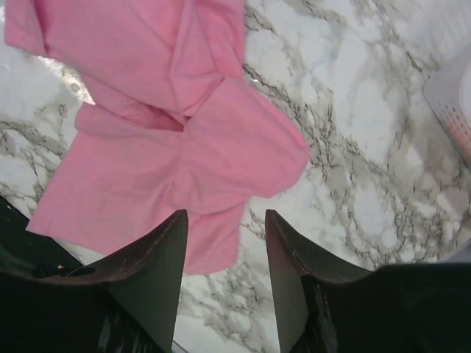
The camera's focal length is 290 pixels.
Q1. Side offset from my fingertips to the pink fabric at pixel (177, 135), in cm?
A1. 5.6 to the left

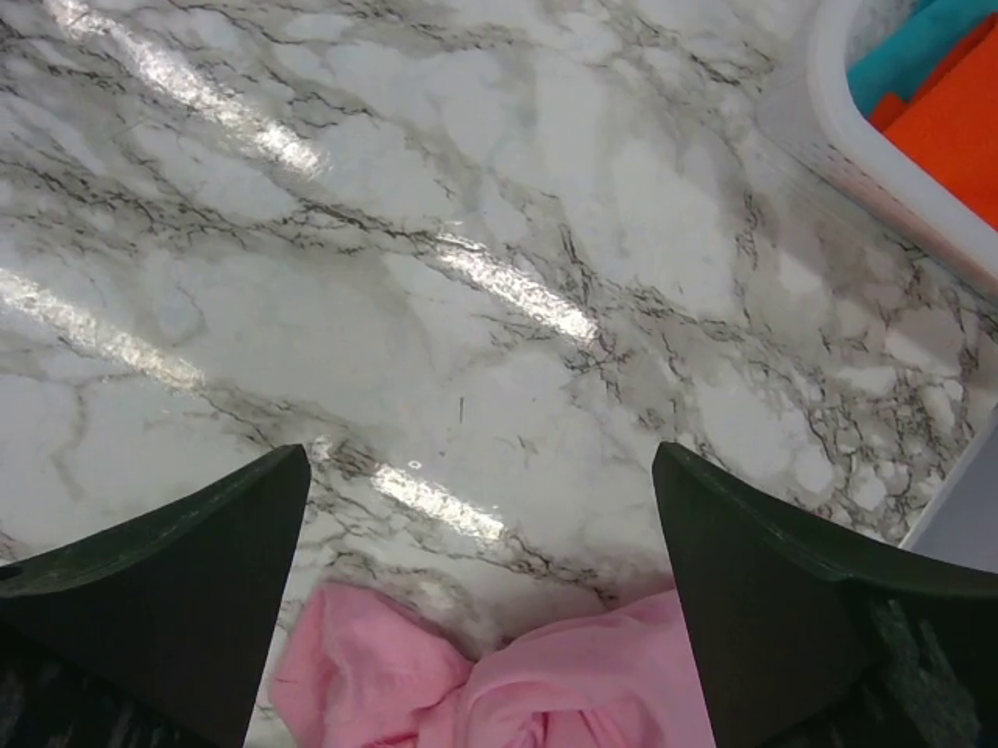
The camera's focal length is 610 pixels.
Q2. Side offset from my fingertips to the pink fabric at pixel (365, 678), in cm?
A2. 6.2 to the left

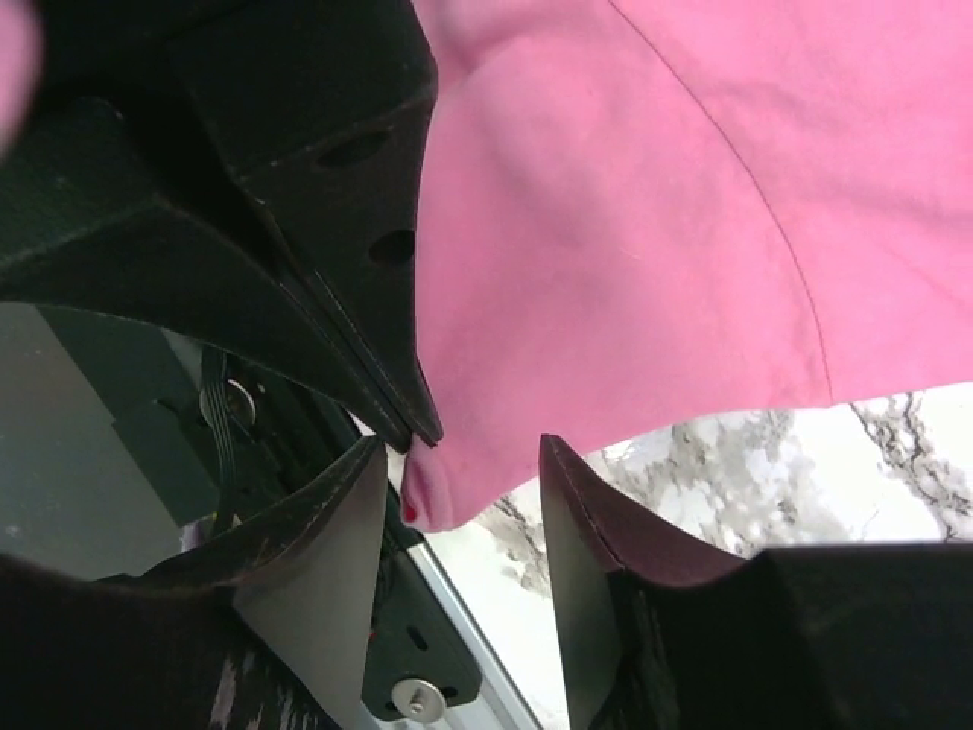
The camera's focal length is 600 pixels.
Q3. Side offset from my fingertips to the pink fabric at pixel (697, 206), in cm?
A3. 8.0 to the right

